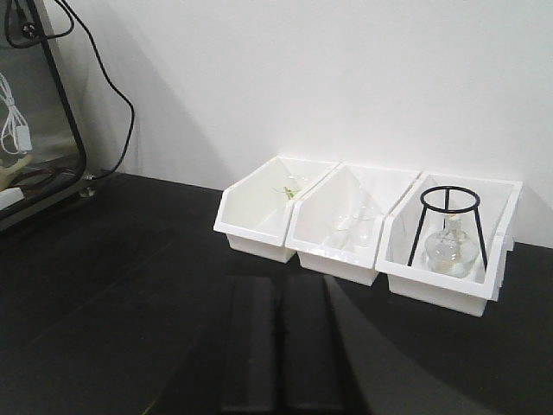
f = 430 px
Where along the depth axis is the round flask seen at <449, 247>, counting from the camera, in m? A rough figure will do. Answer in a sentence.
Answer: The camera sees the round flask seen at <449, 247> at a depth of 0.65 m.
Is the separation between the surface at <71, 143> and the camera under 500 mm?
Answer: no
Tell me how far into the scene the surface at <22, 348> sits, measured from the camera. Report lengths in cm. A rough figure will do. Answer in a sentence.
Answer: From where the picture was taken, the surface at <22, 348> is about 66 cm away.
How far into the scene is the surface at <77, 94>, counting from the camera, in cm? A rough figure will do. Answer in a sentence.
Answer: In this image, the depth of the surface at <77, 94> is roughly 126 cm.
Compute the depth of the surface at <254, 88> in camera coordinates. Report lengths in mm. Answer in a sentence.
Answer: From the lens, the surface at <254, 88> is about 898 mm away.
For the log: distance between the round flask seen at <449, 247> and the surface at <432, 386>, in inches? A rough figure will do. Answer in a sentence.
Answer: The vector from the round flask seen at <449, 247> to the surface at <432, 386> has a length of 25 in.
